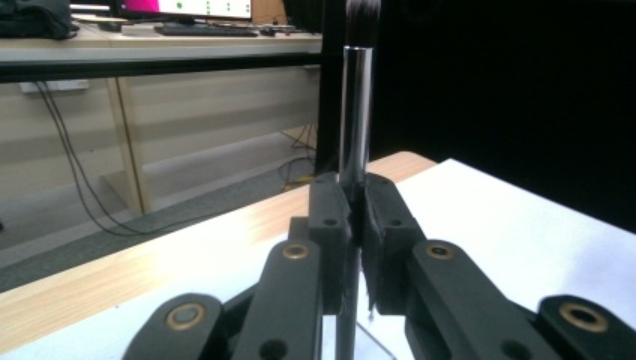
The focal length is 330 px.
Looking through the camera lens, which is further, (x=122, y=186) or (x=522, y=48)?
(x=122, y=186)

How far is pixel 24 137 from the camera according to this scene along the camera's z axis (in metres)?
1.040

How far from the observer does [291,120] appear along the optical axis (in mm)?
1893

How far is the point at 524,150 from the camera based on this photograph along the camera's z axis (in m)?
1.078

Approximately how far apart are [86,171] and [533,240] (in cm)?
141.7

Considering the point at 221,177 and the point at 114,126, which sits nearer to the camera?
the point at 114,126

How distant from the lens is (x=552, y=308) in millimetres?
57

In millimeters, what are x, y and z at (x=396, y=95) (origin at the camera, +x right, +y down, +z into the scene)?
(347, -376, 1439)

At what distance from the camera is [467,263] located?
66 mm

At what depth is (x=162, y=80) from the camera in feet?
4.261

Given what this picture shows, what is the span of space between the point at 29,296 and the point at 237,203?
4.562ft

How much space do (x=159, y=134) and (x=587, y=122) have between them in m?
1.518

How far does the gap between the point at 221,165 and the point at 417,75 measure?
46.84 inches

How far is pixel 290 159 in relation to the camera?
2.164 m

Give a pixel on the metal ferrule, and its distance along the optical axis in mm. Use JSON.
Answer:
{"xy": [356, 113], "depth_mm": 89}

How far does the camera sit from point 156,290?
0.308 m

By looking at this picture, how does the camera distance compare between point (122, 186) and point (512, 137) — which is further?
point (122, 186)

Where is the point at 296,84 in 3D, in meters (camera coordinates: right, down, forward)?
(-0.122, -0.529, 1.802)
